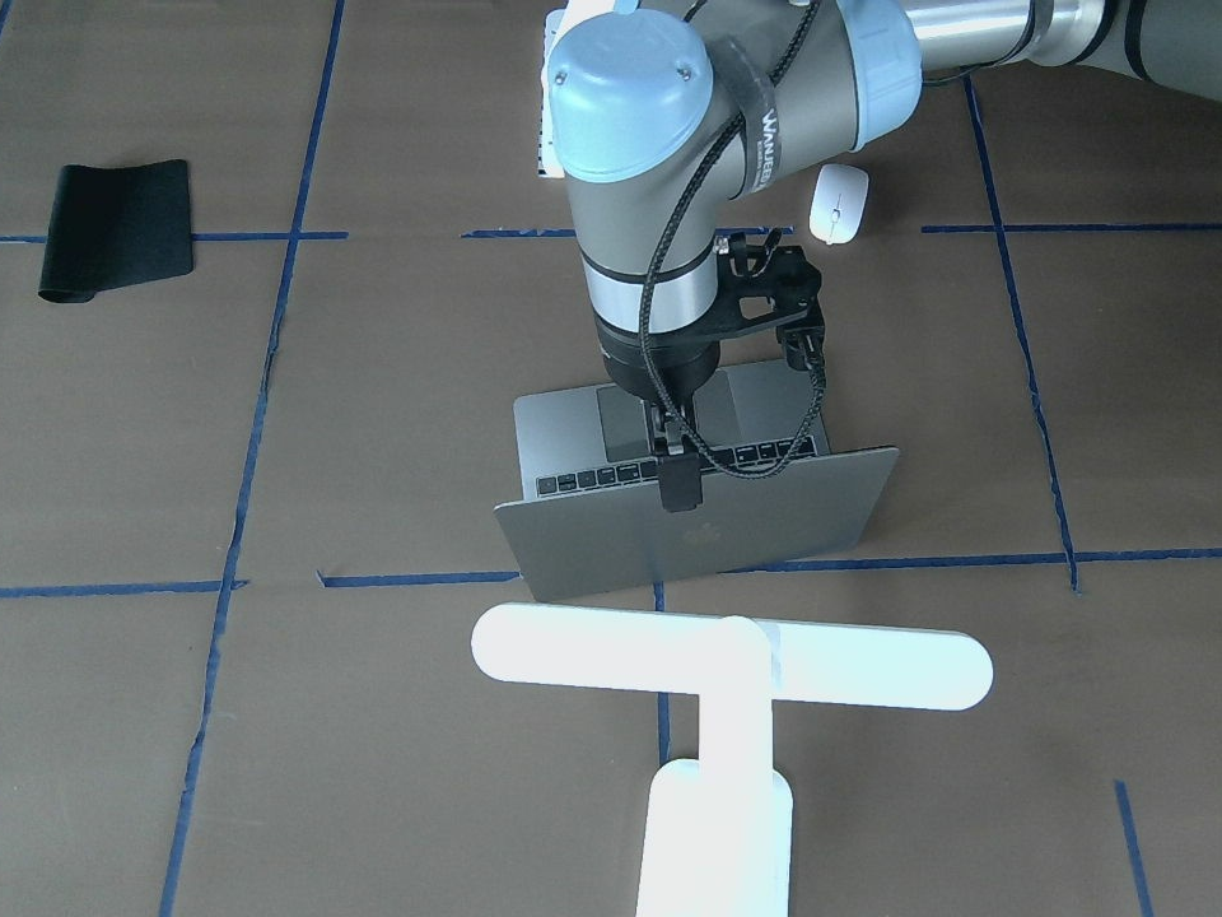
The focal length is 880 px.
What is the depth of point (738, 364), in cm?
92.4
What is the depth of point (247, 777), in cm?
74.9
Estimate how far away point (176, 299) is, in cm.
93.5
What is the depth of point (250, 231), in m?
0.97
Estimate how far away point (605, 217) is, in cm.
42.9
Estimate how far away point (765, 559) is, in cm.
84.2
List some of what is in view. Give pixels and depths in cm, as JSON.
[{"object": "white computer mouse", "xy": [840, 190], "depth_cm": 100.7}, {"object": "black mouse pad", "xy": [122, 224], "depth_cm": 97.0}, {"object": "white desk lamp", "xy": [717, 823], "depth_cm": 42.3}]
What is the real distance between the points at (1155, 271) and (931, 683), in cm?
75.3
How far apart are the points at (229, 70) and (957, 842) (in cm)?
117.6
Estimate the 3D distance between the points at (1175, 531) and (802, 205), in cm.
53.1
